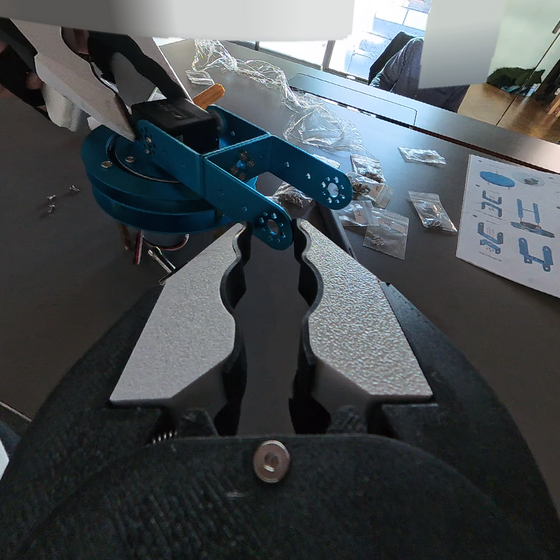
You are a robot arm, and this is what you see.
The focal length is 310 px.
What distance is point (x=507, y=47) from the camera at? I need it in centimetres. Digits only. 211.4
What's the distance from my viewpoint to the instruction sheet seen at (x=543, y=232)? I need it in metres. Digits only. 0.356
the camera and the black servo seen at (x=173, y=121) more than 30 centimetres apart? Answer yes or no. No
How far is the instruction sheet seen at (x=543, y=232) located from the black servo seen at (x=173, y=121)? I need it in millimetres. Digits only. 416
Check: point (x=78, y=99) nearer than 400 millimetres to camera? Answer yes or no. Yes
